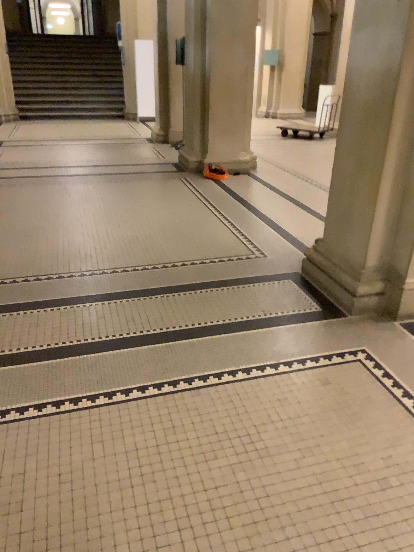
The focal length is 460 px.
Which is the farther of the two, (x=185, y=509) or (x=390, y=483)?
(x=390, y=483)

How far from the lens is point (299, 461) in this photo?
186 centimetres

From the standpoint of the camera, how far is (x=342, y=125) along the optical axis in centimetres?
301

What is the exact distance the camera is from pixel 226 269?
356 cm

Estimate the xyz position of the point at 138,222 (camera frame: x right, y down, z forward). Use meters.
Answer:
(-0.68, -0.48, 4.58)

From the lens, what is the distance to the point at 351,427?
2041mm

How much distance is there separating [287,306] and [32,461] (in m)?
1.81

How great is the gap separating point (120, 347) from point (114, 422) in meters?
0.59

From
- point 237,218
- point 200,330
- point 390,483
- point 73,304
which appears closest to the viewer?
point 390,483

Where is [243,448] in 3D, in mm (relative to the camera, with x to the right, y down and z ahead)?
(158, 751, 1920)

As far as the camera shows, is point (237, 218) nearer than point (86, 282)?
No

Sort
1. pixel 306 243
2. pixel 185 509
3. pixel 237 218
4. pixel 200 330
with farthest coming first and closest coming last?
pixel 237 218
pixel 306 243
pixel 200 330
pixel 185 509

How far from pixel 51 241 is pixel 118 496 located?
2.83 metres

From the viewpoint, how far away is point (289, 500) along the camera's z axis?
170 centimetres

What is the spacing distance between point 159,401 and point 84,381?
0.42 metres

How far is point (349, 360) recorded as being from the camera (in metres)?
2.51

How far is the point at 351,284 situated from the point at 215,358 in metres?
1.10

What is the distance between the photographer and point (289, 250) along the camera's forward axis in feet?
13.1

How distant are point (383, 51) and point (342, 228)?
112 cm

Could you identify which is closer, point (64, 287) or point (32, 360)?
point (32, 360)

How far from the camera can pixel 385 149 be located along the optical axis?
2.59 m

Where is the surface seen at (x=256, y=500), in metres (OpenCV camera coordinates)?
(0.19, 0.86, 1.69)

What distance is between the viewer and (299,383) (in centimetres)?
232
